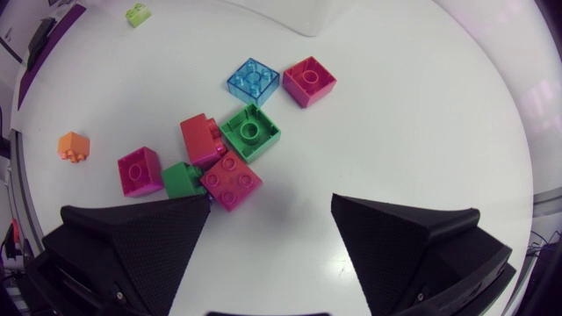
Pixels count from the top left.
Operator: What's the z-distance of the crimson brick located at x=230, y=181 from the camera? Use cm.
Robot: 12.9 cm
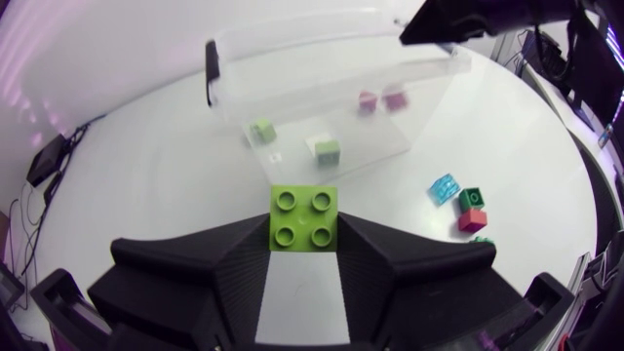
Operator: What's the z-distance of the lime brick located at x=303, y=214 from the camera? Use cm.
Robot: 10.2 cm
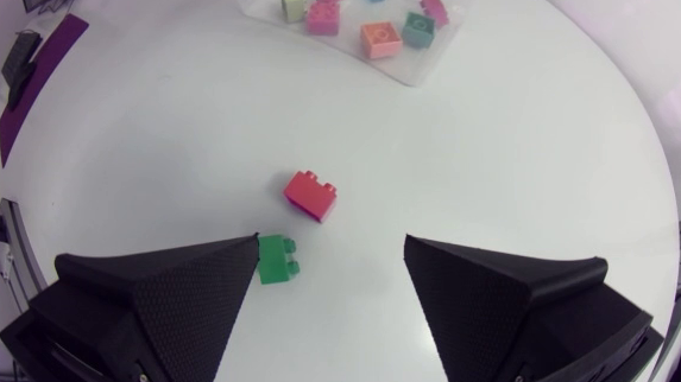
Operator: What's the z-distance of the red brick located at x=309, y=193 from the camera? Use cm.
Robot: 17.9 cm
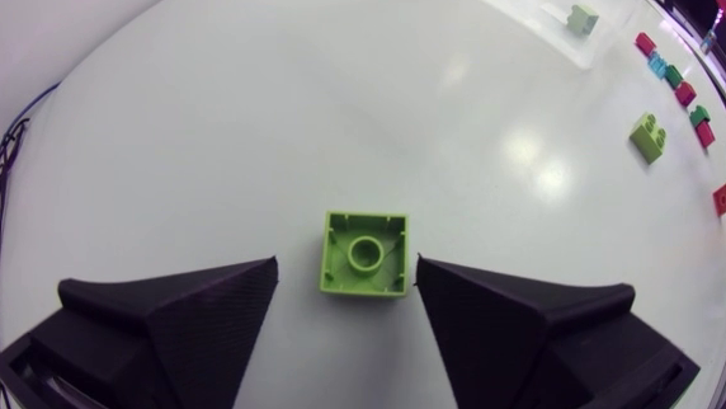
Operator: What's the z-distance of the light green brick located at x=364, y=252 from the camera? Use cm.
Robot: 11.0 cm
